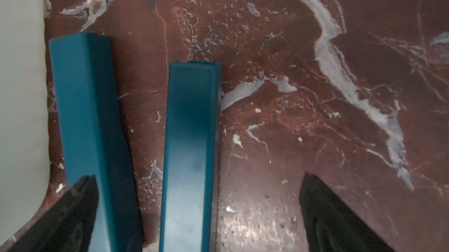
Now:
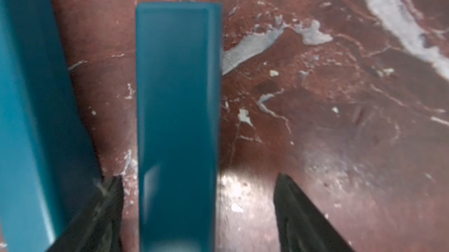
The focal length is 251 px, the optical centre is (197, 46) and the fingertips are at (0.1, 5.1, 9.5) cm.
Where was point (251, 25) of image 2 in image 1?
[242, 76]
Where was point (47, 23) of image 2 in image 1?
[108, 67]
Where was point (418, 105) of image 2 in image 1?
[356, 140]
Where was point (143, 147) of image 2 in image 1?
[167, 161]
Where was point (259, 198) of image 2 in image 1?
[246, 202]
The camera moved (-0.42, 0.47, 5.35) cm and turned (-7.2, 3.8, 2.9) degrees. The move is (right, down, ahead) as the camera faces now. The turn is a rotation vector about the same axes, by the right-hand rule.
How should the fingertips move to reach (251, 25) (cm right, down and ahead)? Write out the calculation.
In image 1: (242, 76)
Lens distortion: small
Corrected for the turn = (242, 76) rotated by (7.2, -3.8, -2.9) degrees = (225, 42)
Parallax in x = 225 - 251 = -26 px
Pixels from centre = 225 - 197 = 28 px
Depth = (focal length * move right - pixels from centre * move ahead) / parallax = (251 * (-0.42) - 28 * 5.35) / (-26) = (-105.42 - 149.8) / (-26) = -255.22 / (-26) = 9.8 cm
Right of the camera = (x - centre x) * depth / focal length = (251 - 197) * 9.8 / 251 = 2.1 cm
Down from the camera = (y - centre y) * depth / focal length = (25 - 46) * 9.8 / 251 = -0.8 cm
Offset = (right, down, depth) - fingertips = (2.1, -0.8, 9.8) - (0.1, 5.1, 9.5) = (2.0, -5.9, 0.3) cm
Between the fingers? no
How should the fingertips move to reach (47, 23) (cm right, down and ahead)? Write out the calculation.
In image 1: (108, 67)
Lens distortion: small
Corrected for the turn = (108, 67) rotated by (7.2, -3.8, -2.9) degrees = (90, 41)
Parallax in x = 90 - 47 = 43 px
Pixels from centre = 90 - 197 = -107 px
Depth = (focal length * move right - pixels from centre * move ahead) / parallax = (251 * (-0.42) - (-107) * 5.35) / 43 = (-105.42 - (-572.45)) / 43 = 467.03 / 43 = 10.9 cm
Right of the camera = (x - centre x) * depth / focal length = (47 - 197) * 10.9 / 251 = -6.5 cm
Down from the camera = (y - centre y) * depth / focal length = (23 - 46) * 10.9 / 251 = -1.0 cm
Offset = (right, down, depth) - fingertips = (-6.5, -1.0, 10.9) - (0.1, 5.1, 9.5) = (-6.6, -6.1, 1.4) cm
Between the fingers? no
